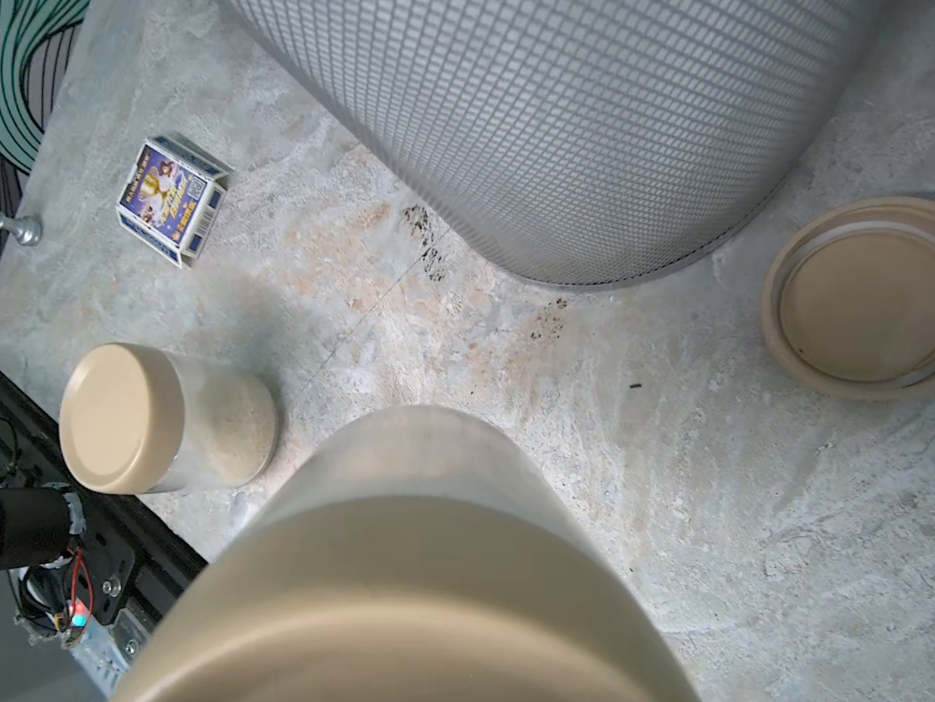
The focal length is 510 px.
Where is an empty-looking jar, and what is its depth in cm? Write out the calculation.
Location: (166, 421)
Edge pixels: (168, 353), (168, 491)
Size in the image = 491 − 353 = 138 px
Physical size ≈ 7.9 cm
Depth = focal length × physical size ÷ size in the image = 510 × 7.9 ÷ 138 = 29.2 cm
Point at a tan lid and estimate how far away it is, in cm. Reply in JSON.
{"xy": [120, 418], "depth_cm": 29.2}
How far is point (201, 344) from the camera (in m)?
0.419
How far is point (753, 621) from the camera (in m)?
0.253
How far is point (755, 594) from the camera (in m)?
0.253
